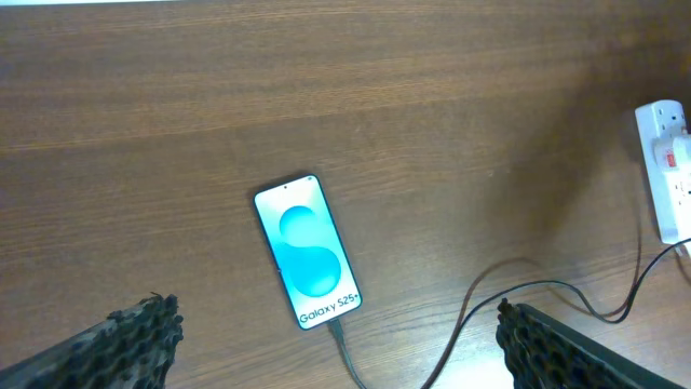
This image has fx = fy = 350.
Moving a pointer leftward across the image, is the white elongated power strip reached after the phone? no
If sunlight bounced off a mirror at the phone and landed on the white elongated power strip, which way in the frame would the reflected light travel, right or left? right
